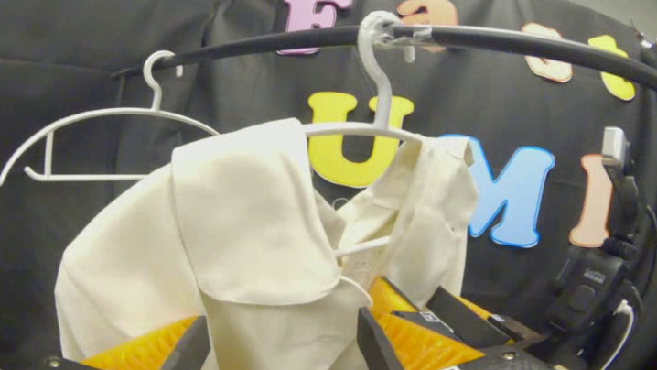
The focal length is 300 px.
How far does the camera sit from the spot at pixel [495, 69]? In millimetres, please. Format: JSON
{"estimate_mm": 714}
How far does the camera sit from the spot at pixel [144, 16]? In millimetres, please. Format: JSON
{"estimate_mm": 768}
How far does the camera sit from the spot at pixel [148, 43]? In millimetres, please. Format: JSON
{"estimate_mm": 822}
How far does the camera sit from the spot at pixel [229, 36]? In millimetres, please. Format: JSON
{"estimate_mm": 996}
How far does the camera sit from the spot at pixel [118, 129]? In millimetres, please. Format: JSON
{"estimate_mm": 813}
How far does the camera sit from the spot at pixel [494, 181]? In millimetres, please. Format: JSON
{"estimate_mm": 701}
